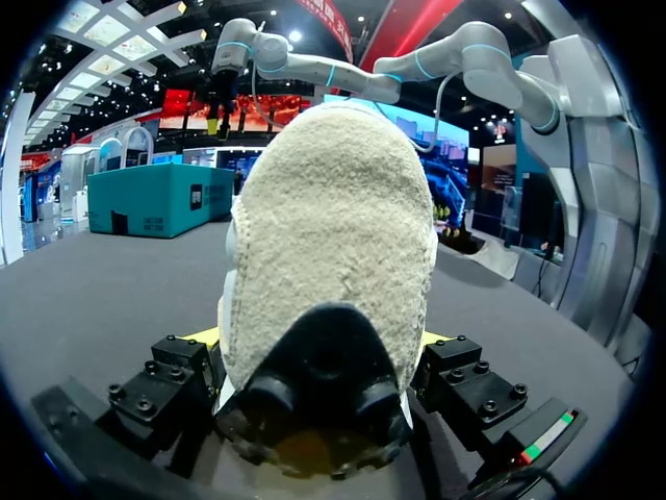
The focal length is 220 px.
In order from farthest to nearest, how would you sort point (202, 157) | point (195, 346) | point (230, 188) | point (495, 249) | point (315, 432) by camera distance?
point (202, 157) → point (495, 249) → point (230, 188) → point (195, 346) → point (315, 432)

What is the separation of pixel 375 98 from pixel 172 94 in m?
6.573

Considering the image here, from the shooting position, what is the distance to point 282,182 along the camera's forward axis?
0.060 m

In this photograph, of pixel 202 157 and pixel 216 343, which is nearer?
pixel 216 343

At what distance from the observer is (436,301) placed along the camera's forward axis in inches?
8.32

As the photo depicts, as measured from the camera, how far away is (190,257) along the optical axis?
264mm

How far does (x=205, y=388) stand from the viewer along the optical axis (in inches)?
2.43

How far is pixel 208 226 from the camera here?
458mm

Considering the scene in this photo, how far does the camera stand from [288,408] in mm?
46

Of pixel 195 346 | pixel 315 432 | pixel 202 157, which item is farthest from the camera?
pixel 202 157

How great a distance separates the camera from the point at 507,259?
1.517 m

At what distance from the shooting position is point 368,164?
60mm

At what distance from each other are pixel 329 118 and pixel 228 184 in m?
0.639

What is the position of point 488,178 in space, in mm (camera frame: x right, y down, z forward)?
(3676, -1603, 3810)

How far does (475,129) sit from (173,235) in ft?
20.495

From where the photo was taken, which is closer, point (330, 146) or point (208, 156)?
point (330, 146)

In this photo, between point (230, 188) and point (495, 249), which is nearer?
point (230, 188)

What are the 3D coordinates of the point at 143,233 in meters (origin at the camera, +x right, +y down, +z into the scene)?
(-0.358, -0.030, 0.320)

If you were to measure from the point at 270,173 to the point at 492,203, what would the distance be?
17.299ft

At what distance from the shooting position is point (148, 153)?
4.064m

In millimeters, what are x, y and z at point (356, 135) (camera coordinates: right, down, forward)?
(9, -34, 60)

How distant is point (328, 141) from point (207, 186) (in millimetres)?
510

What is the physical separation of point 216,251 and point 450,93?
20.141ft
